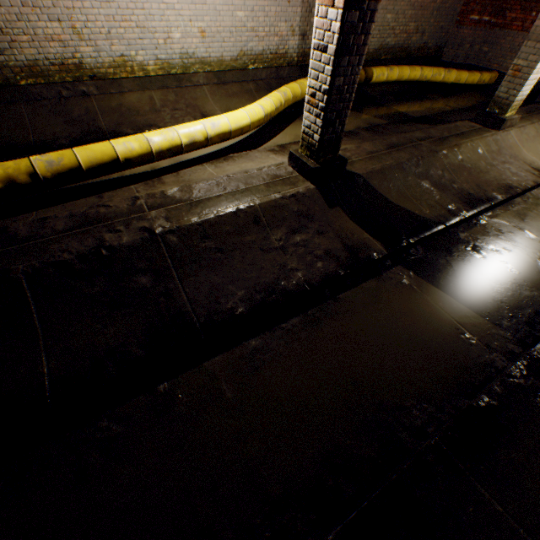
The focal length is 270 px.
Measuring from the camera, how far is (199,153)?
534cm

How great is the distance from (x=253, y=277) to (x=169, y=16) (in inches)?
250

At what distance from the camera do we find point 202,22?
19.8 feet

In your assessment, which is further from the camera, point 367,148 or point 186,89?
point 186,89

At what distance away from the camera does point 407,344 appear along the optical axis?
2.79m

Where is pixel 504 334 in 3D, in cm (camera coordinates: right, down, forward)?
(255, 70, 294)

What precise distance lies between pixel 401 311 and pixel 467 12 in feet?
40.2

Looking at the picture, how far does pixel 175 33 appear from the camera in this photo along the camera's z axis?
593cm

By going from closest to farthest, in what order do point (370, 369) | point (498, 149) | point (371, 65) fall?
1. point (370, 369)
2. point (498, 149)
3. point (371, 65)

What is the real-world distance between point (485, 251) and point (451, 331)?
5.58ft

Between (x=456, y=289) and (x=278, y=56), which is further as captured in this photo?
(x=278, y=56)

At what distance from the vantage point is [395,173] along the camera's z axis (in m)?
4.41

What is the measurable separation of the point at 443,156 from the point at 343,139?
6.44 feet

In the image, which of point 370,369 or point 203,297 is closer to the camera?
point 370,369

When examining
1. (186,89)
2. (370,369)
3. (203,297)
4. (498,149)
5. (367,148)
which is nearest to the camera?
(370,369)

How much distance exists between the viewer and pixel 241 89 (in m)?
7.06

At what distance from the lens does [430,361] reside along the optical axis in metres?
2.68

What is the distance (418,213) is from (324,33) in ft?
8.79

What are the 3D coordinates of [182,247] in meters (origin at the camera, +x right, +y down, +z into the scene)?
(-0.98, -0.25, 3.04)

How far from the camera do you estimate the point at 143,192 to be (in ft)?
12.6

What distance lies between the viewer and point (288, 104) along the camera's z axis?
20.4 feet

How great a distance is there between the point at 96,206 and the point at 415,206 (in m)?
4.47

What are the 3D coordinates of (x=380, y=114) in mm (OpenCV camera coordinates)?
(3090, -4335, 7520)
